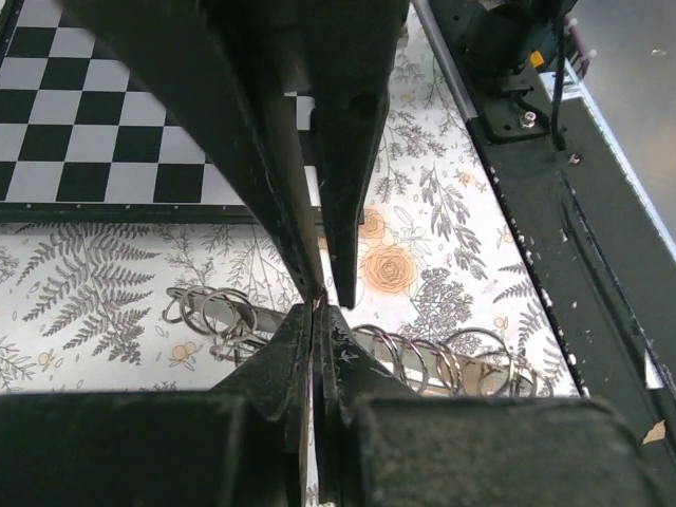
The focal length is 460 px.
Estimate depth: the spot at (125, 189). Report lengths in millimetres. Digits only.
336
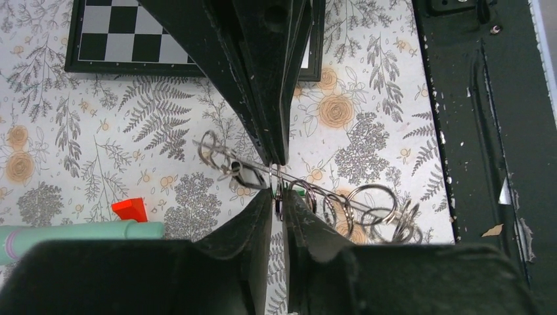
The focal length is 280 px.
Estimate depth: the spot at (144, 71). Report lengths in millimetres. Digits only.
340
